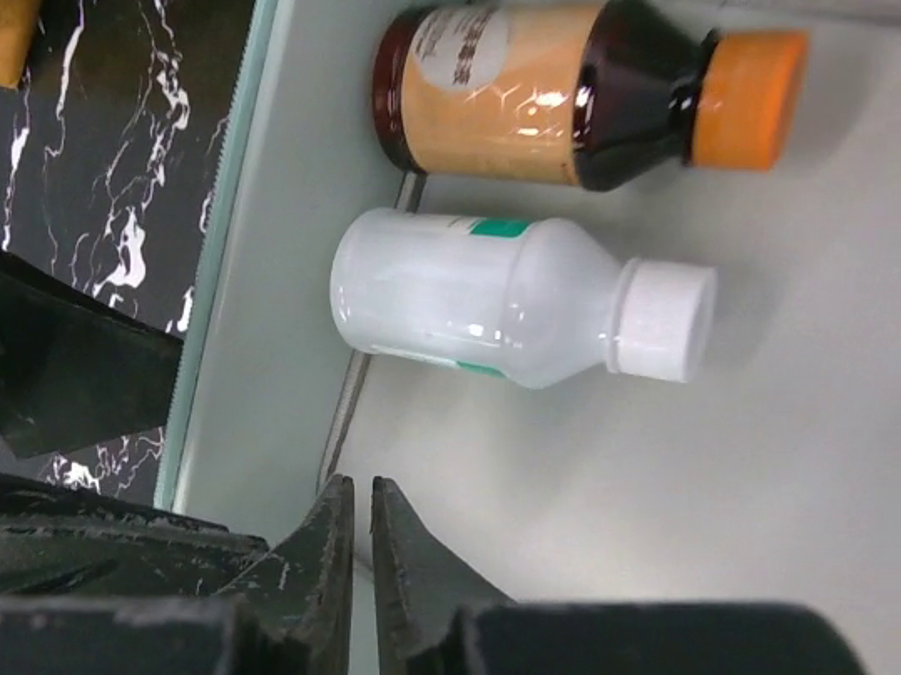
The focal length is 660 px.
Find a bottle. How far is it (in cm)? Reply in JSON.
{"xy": [579, 96], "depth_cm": 14.9}
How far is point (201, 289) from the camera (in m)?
0.175
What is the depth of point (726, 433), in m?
0.176
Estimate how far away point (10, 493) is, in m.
0.118
